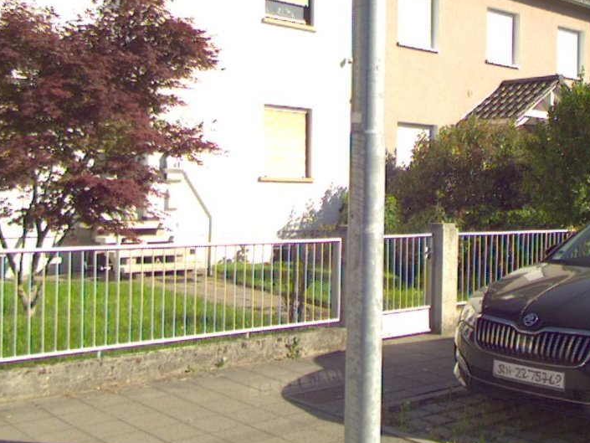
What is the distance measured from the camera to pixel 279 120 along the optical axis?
49.5 feet

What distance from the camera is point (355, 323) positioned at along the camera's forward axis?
7.91m

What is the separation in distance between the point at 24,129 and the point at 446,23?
11624 millimetres

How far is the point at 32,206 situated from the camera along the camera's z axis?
761 centimetres

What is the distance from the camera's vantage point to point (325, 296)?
24.9 ft

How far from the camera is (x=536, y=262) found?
6.43 meters

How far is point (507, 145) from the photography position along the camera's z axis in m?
14.8

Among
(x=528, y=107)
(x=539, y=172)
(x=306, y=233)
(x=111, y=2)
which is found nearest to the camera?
(x=111, y=2)

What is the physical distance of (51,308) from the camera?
8593 millimetres

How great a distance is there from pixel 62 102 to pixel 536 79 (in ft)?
42.7

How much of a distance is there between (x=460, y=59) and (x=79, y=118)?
12098mm

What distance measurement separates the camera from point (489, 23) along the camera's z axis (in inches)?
736

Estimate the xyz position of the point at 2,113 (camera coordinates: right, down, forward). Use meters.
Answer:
(-2.73, -0.97, 7.72)

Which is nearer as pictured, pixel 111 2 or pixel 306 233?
pixel 111 2

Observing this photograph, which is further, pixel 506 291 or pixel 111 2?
pixel 111 2

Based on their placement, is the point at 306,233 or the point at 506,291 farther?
the point at 306,233

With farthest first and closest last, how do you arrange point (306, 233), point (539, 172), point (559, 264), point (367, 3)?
point (306, 233)
point (539, 172)
point (559, 264)
point (367, 3)

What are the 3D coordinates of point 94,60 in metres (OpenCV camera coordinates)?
(-1.81, -1.40, 7.50)

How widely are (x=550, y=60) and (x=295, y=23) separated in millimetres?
8048

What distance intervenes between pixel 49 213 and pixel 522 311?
4.34 meters

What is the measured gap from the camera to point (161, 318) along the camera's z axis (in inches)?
324

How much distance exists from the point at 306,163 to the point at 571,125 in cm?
545

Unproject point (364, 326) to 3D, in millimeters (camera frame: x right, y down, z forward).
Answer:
(665, 961, 7960)
